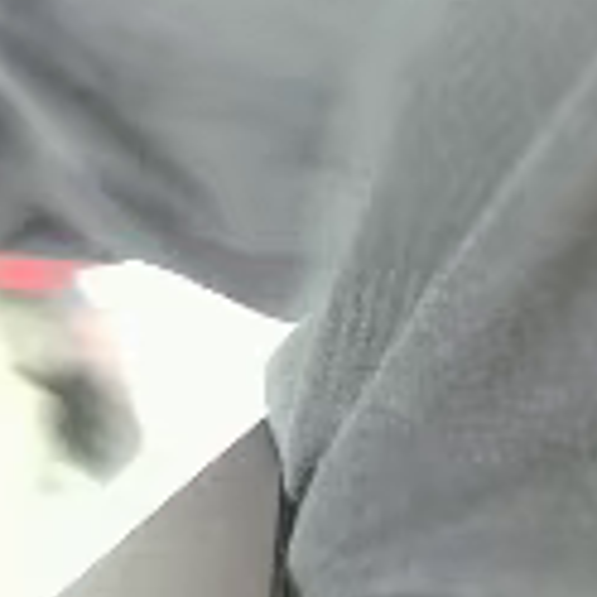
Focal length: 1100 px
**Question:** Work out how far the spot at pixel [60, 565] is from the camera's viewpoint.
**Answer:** about 81.3 cm

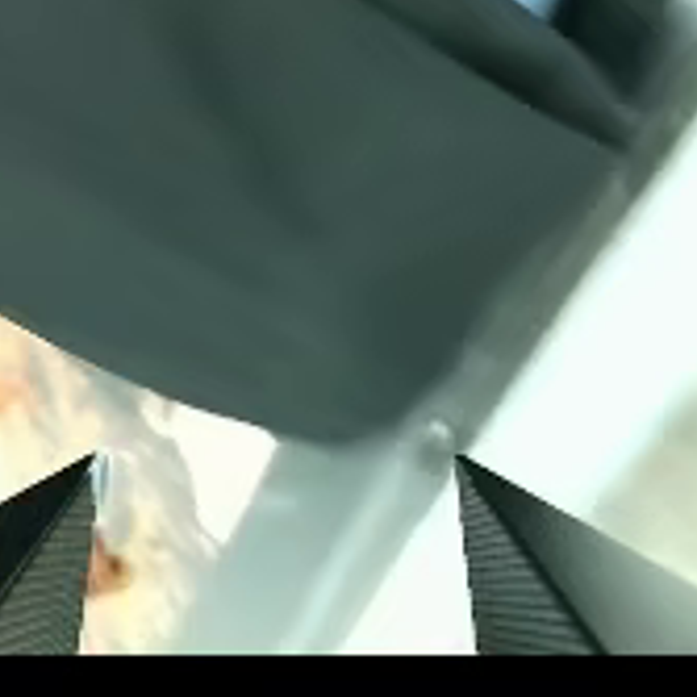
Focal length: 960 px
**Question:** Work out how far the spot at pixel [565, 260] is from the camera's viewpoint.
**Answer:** about 34.8 cm

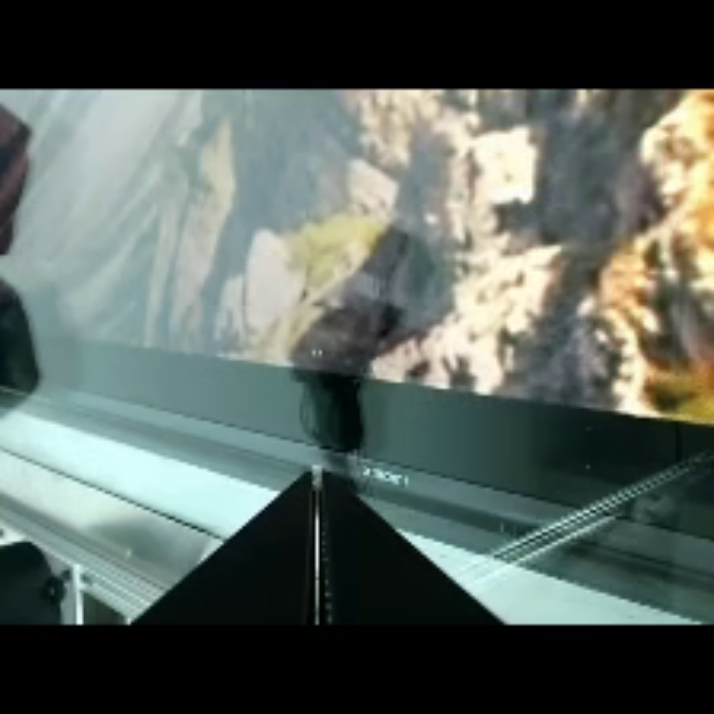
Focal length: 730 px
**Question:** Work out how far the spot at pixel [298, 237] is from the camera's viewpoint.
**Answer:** about 42.3 cm

